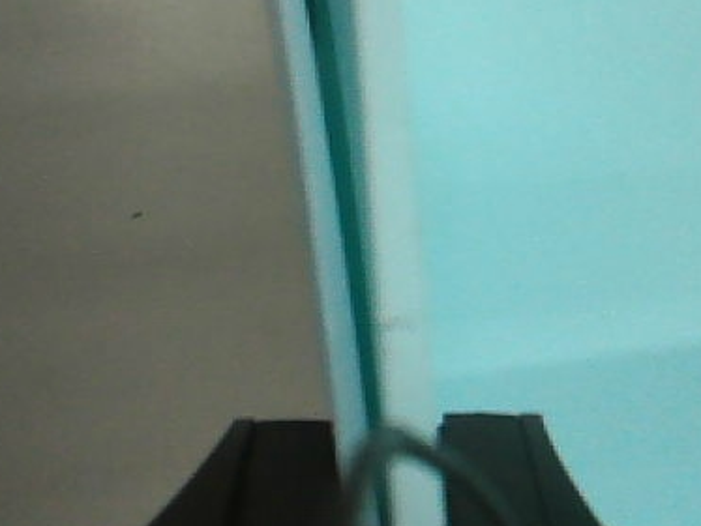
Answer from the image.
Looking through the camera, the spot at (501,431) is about 4.0 inches away.
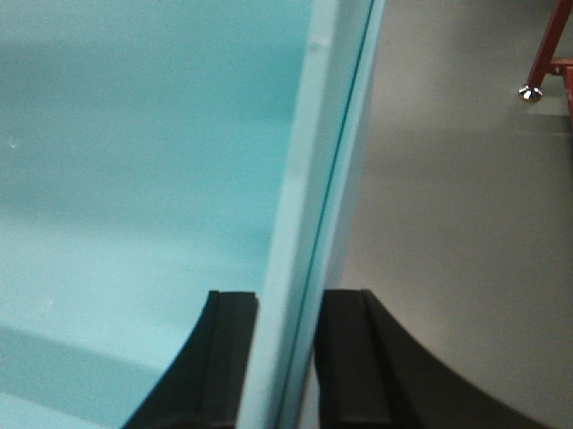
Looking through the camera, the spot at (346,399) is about 3.1 inches away.
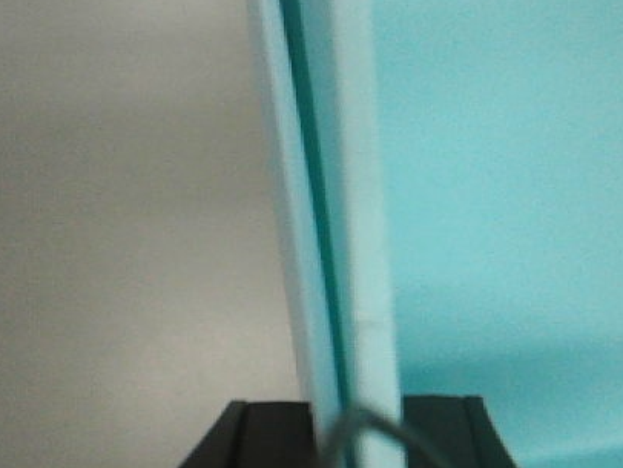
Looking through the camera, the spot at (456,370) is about 7.6 inches away.
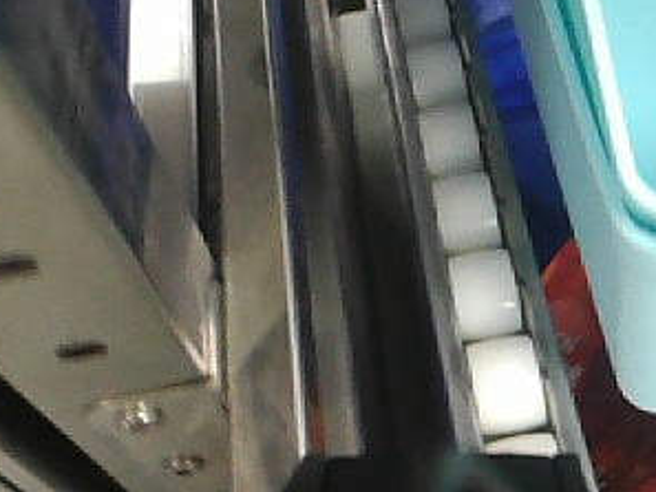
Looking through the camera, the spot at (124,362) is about 11.1 inches away.
